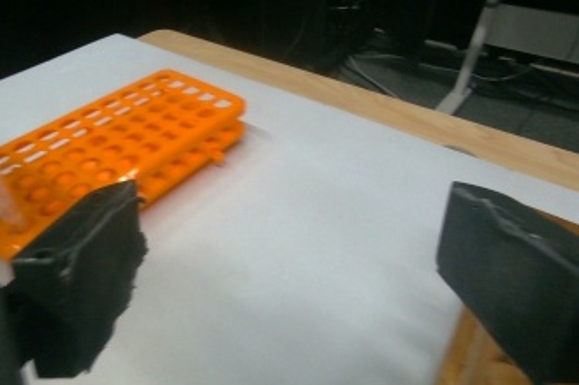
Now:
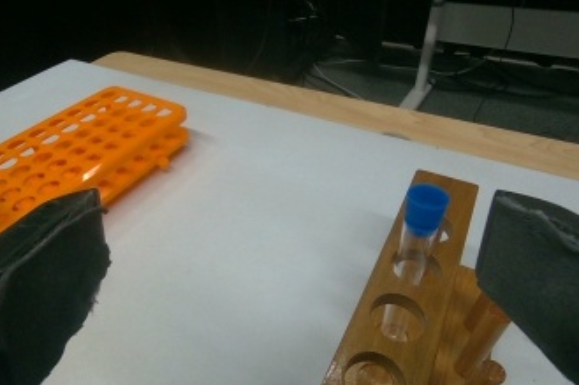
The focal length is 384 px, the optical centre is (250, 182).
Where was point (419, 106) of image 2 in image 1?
[457, 111]
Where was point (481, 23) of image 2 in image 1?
[535, 29]
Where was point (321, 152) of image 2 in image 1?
[383, 161]
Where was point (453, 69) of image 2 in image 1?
[495, 74]
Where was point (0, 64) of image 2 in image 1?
[39, 30]
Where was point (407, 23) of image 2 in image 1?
[453, 22]
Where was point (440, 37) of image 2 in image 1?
[489, 41]
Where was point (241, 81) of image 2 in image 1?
[293, 74]
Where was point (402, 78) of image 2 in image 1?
[439, 79]
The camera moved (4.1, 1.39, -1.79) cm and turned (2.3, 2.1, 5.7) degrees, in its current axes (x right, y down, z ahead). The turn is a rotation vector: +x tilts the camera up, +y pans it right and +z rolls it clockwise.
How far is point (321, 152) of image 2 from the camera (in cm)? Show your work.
Same point in image 1: (383, 161)
Lens distortion: small
Without the rotation = (383, 161) rotated by (-2.3, -2.1, -5.7) degrees = (365, 164)
Shift in x = 365 - 321 = 44 px
Pixels from centre = 365 - 250 = 115 px
Depth = (focal length * move right - pixels from centre * move ahead) / shift = (384 * 4.1 - 115 * (-1.79)) / 44 = (1574.4 - (-205.85)) / 44 = 1780.25 / 44 = 40.5 cm
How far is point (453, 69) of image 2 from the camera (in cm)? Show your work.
Same point in image 1: (495, 74)
Lens distortion: small
Without the rotation = (495, 74) rotated by (-2.3, -2.1, -5.7) degrees = (462, 70)
Shift in x = 462 - 453 = 9 px, too small to triangulate
Depth by eye ~ 178.8 cm
